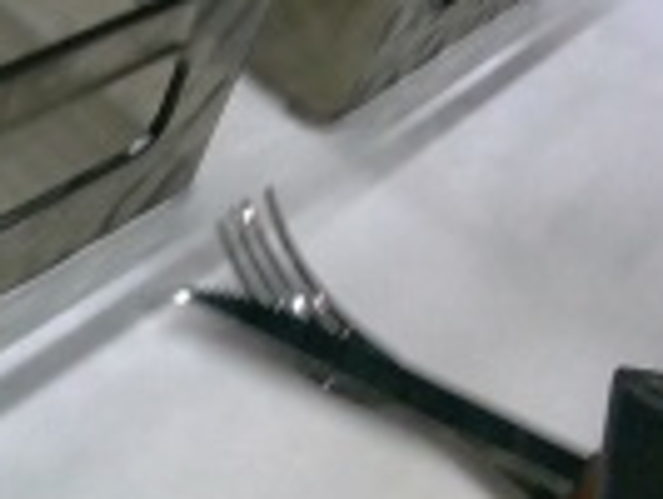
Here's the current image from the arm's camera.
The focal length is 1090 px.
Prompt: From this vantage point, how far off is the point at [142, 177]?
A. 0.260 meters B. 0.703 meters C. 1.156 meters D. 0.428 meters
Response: A

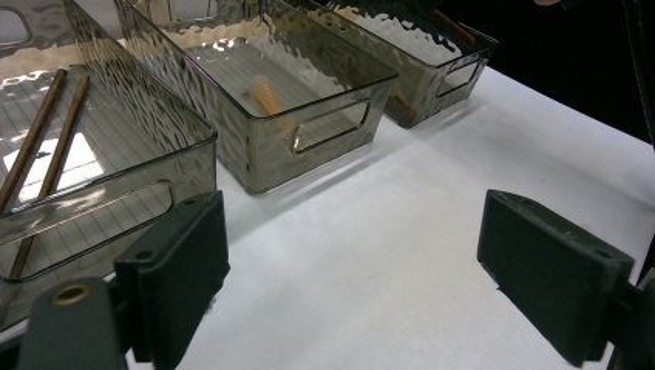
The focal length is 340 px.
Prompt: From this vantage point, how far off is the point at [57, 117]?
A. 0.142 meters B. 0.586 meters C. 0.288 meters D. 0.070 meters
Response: C

